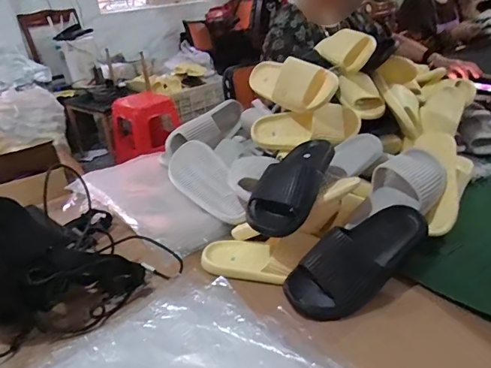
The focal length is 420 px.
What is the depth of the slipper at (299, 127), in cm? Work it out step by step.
Edges: (252, 139), (360, 118)
True span across the view ≈ 25.3 cm
Span in pixels = √((360 − 252)² + (139 − 118)²) = 110 px
Depth = focal length × true span / span in pixels = 420 × 25.3 / 110 = 96.6 cm
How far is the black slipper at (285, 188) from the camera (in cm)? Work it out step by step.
Edges: (312, 140), (264, 236)
True span across the view ≈ 19.8 cm
Span in pixels = √((312 − 264)² + (236 − 140)²) = 107 px
Depth = focal length × true span / span in pixels = 420 × 19.8 / 107 = 77.7 cm
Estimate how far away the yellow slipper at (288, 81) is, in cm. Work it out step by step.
Edges: (253, 70), (331, 98)
True span across the view ≈ 19.7 cm
Span in pixels = √((331 − 253)² + (98 − 70)²) = 83 px
Depth = focal length × true span / span in pixels = 420 × 19.7 / 83 = 99.7 cm
